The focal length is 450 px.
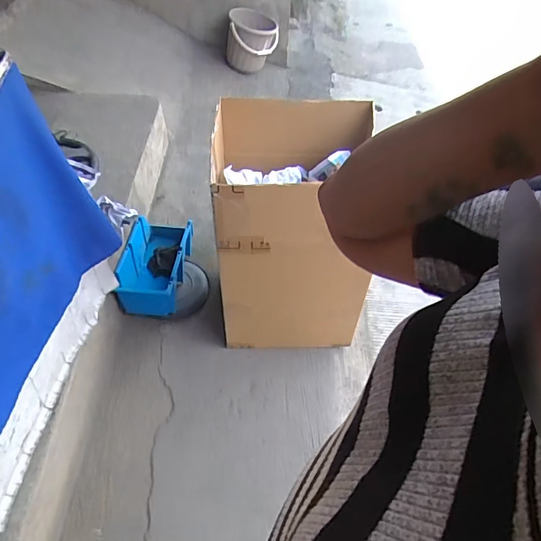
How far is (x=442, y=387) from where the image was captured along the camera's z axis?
0.236m

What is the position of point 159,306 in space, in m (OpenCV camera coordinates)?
(-0.417, 0.135, 1.680)

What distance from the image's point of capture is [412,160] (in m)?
0.269

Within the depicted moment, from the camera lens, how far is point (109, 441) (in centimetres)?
139.6

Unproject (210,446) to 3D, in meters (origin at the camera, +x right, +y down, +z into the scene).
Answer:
(-0.180, 0.528, 1.344)

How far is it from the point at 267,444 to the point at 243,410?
5.86 inches

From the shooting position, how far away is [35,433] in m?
1.124

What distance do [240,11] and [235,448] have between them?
2.353 metres

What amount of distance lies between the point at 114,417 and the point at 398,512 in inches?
55.47

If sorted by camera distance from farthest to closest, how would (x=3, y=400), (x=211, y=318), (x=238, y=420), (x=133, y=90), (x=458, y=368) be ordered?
(x=133, y=90)
(x=211, y=318)
(x=238, y=420)
(x=3, y=400)
(x=458, y=368)

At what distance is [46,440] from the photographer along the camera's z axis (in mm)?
1156

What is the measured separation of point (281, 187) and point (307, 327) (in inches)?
21.84

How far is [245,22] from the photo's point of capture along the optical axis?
2.534m

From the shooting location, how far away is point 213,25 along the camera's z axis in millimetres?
2545

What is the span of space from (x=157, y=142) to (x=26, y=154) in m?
1.165

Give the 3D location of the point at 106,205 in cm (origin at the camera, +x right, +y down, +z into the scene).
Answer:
(-57.0, -22.6, 155.9)

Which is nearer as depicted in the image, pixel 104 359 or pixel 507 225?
pixel 507 225

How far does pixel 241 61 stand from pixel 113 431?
2.182m

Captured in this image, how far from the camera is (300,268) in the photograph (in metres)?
1.275

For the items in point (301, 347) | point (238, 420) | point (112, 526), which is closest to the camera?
point (112, 526)

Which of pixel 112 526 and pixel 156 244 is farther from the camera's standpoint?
pixel 156 244

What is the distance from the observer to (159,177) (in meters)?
2.104

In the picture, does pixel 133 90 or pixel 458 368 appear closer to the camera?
pixel 458 368
